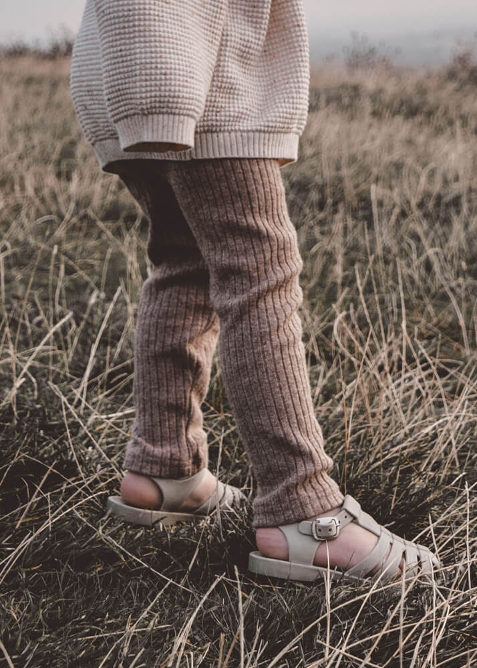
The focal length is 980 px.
Measure the beige sandal at <330, 532> for me, longest side. In m, please. No need to be exact.
Answer:
About 0.16m.
What's the z-distance of the mocha ribbed leggings at <238, 310> from the camera? In m, please. No need to be exact.
Answer:
About 0.83m.
Is the beige sandal at <330, 532>'s width under 0.18m? Reply YES or NO.
Answer:
YES.
